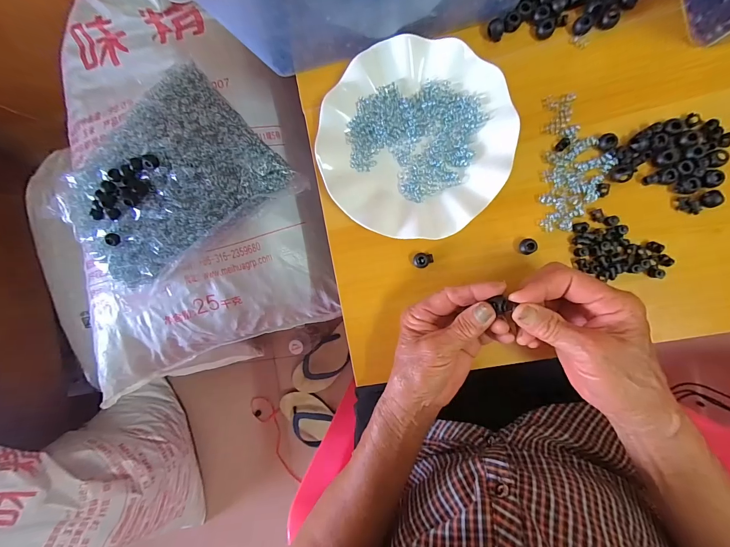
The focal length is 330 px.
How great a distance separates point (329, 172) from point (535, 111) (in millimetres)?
208

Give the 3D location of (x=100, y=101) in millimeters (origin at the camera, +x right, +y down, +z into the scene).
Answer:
(-377, -245, 471)

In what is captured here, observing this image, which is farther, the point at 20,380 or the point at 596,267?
the point at 20,380

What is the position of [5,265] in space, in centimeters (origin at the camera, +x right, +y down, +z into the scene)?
(-85.2, -1.8, 78.2)

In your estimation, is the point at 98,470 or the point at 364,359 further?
the point at 98,470

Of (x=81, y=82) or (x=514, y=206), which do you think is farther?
(x=81, y=82)

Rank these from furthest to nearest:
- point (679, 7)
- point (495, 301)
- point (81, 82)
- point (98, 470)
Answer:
point (98, 470)
point (81, 82)
point (679, 7)
point (495, 301)

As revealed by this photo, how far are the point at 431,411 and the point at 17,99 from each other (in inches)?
44.62

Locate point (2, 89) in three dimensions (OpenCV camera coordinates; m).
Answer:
(-0.816, -0.414, 0.743)

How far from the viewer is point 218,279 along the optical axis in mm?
437

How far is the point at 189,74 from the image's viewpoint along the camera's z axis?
415 millimetres

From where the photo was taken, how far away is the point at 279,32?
29.7 cm

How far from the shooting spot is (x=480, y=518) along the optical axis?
0.265 metres

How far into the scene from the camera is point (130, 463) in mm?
692

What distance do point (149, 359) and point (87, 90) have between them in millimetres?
399

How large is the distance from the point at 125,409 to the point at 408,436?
2.698 feet

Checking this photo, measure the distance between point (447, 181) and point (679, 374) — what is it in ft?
2.835

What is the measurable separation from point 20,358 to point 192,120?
2.616 feet

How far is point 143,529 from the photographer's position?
2.336 ft

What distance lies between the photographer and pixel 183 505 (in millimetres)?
802

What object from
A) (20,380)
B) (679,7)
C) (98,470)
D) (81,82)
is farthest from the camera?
(20,380)

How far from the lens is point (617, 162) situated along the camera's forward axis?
0.997 feet

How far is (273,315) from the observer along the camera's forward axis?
0.490 metres
